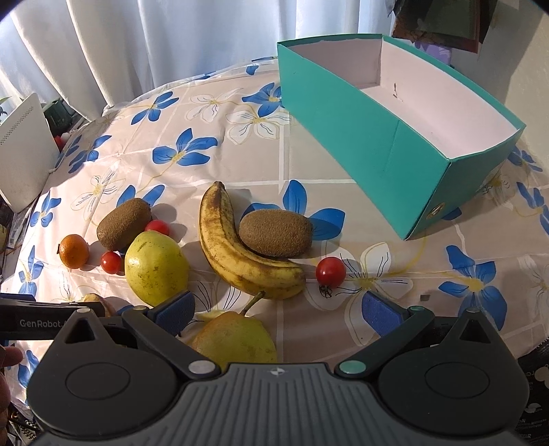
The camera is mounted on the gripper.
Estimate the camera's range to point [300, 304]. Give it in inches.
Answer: roughly 8.3 in
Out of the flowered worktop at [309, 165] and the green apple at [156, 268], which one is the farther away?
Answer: the flowered worktop
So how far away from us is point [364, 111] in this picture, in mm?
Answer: roughly 200 mm
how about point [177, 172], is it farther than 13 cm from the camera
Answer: yes
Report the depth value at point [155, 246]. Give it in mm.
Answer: roughly 194 mm
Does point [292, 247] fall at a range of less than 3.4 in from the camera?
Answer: no
